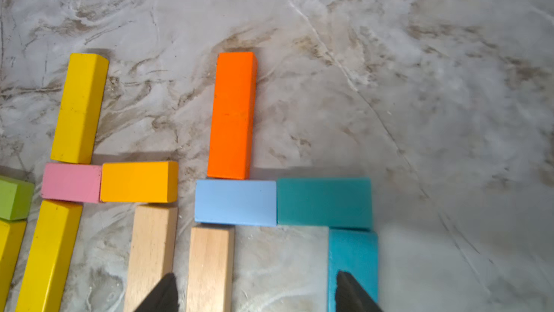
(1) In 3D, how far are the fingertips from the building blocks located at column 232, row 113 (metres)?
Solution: 0.116 metres
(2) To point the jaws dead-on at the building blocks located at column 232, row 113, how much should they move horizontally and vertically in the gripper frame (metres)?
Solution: 0.020 metres left, 0.023 metres up
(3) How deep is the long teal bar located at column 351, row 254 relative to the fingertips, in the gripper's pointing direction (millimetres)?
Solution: 49 millimetres
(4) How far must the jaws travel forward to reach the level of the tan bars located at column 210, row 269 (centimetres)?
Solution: 5.7 centimetres
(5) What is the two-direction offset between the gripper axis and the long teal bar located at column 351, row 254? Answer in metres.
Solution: 0.057 metres right, 0.040 metres down
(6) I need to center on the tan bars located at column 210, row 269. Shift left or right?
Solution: left
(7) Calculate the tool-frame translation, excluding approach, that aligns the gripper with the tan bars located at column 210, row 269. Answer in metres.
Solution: 0.034 metres left, 0.064 metres down
